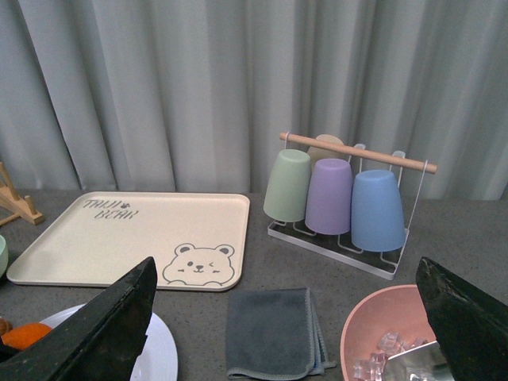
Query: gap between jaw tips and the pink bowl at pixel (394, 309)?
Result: Approximately 12.5 inches.
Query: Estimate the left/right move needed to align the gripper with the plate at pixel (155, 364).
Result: My estimate is 4.8 inches left.
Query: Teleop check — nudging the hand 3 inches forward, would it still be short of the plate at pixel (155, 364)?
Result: yes
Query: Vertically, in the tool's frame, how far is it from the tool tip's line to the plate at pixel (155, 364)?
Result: The plate at pixel (155, 364) is 11.0 inches down.
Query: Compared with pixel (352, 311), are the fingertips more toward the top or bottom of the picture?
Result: The fingertips are closer to the top edge than pixel (352, 311).
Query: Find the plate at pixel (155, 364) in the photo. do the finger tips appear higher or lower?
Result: In the photo, the finger tips appear higher than the plate at pixel (155, 364).
